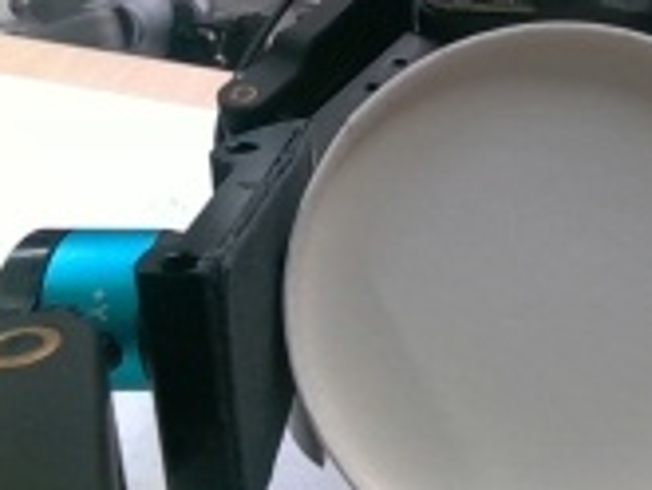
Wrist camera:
1. camera to the surface at [270, 69] distance pls
Reply in plain English.
The distance from the camera to the surface at [270, 69] is 16.2 centimeters.
2. What is the direct line distance between the surface at [381, 37] and the surface at [104, 199]? Reply in plain English.
The surface at [381, 37] and the surface at [104, 199] sit about 33.2 centimeters from each other.
3. camera to the surface at [472, 183] distance pls
Reply in plain English.
The depth of the surface at [472, 183] is 8.7 centimeters.
4. I need the actual distance from the surface at [523, 128] to the surface at [428, 167], not the on-screen one. Reply in plain English.
The 3D distance between the surface at [523, 128] and the surface at [428, 167] comes to 1.1 centimeters.
5. Nearer to camera: the surface at [250, 464], or the surface at [381, 37]? Reply in plain English.
Between the surface at [381, 37] and the surface at [250, 464], the nearer to the camera turns out to be the surface at [250, 464].
6. What distance separates the surface at [523, 128] from the camera? Reply in plain English.
Seen from the camera, the surface at [523, 128] lies at a depth of 8.6 centimeters.
7. Say whether the surface at [104, 199] is located less than 100 centimeters from the camera that shot this. Return a boolean.
True
